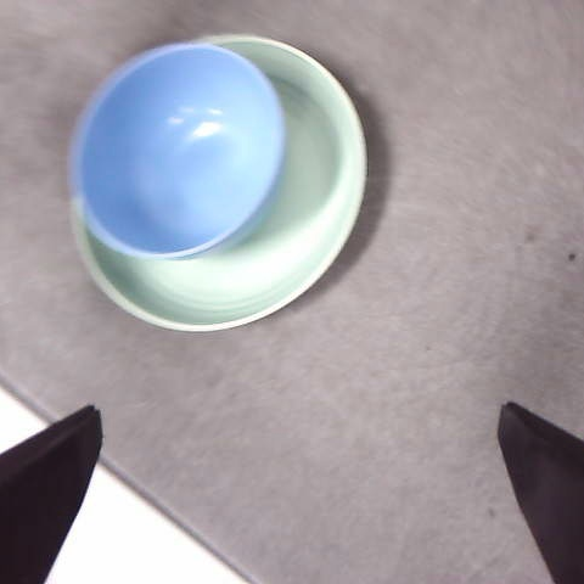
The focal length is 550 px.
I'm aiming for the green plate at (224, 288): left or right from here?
Left for the green plate at (224, 288).
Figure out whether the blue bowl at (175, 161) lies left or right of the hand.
Confirmed: left.
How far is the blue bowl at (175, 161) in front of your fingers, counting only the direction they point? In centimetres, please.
Approximately 28.6 cm.
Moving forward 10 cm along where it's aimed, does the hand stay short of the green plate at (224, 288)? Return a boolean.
true
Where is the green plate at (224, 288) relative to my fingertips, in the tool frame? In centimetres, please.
It's 5.0 cm left, 5.7 cm down and 23.2 cm forward.
